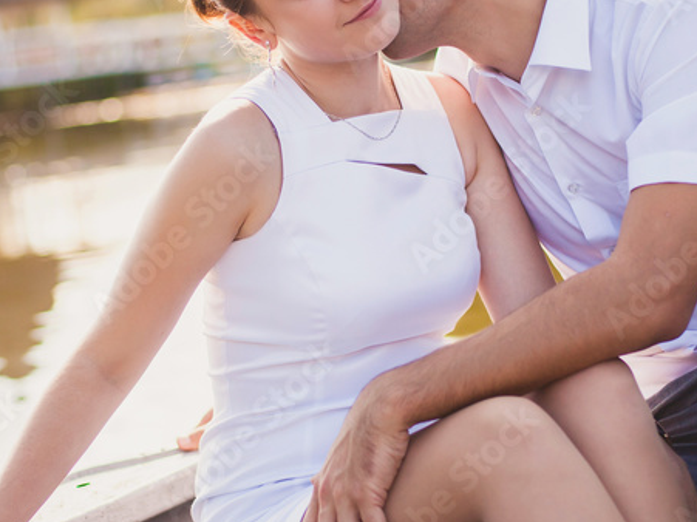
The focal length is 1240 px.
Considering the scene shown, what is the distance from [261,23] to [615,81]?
52 cm

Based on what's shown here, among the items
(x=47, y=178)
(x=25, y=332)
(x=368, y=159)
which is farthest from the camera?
(x=47, y=178)

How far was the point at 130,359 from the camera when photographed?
1662 millimetres

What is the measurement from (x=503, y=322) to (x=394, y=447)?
215 mm

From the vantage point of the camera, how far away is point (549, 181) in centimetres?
189

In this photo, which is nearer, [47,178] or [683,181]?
[683,181]

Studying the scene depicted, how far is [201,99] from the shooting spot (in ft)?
67.6

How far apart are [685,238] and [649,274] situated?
0.07m

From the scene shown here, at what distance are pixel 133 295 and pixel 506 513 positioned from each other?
1.89 feet

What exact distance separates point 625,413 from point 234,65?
28.0 meters

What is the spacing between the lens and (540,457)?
4.51ft

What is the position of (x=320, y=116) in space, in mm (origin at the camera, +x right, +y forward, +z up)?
(-39, 1727, 202)

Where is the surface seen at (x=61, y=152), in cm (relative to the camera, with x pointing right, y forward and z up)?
(-333, 1429, 127)

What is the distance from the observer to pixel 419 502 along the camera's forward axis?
4.76ft

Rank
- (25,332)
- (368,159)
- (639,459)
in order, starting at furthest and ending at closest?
(25,332)
(368,159)
(639,459)

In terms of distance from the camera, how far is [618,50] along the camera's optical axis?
1.76 m

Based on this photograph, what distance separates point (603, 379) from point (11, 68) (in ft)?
79.0

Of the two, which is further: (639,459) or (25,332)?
(25,332)

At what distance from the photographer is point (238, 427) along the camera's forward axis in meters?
1.67

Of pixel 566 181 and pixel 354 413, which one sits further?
pixel 566 181

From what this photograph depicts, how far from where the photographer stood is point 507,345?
1530mm

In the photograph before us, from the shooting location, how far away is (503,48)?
1944 mm

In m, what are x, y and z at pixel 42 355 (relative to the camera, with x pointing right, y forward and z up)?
(-1.23, 4.97, -0.38)
